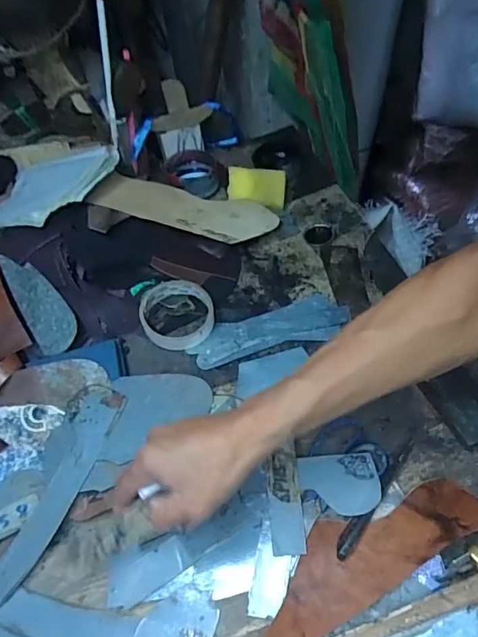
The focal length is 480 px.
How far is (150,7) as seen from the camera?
3.789ft

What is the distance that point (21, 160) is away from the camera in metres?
0.81

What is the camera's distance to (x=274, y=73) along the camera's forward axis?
2.345 feet

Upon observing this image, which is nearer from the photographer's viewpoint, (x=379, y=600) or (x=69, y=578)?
(x=379, y=600)

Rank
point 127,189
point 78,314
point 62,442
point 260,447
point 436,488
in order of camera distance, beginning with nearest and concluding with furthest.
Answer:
1. point 260,447
2. point 436,488
3. point 62,442
4. point 78,314
5. point 127,189

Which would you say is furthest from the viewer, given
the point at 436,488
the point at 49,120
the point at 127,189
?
the point at 49,120

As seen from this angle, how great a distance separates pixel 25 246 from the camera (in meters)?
0.63

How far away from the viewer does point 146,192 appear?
710 millimetres

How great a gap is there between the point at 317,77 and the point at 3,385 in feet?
1.81

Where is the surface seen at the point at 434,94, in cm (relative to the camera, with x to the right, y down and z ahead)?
(60.2, -67.5, 150.5)

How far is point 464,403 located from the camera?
44.6cm

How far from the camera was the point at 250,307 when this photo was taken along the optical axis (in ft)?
2.04

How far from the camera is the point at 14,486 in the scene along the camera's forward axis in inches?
19.08

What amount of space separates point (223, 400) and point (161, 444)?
0.13 meters

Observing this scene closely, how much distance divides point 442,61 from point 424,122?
0.18 metres

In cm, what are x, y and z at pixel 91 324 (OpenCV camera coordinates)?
(-17.7, 1.2, 61.7)

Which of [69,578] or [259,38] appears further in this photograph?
[259,38]

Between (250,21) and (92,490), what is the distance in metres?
0.68

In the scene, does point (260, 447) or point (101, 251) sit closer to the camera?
point (260, 447)

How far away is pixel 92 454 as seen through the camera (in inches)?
18.95

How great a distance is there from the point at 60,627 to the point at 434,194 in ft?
5.54

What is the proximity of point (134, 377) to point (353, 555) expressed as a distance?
0.29 m

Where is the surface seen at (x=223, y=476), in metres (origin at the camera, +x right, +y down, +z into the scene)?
(-0.011, 0.117, 0.345)
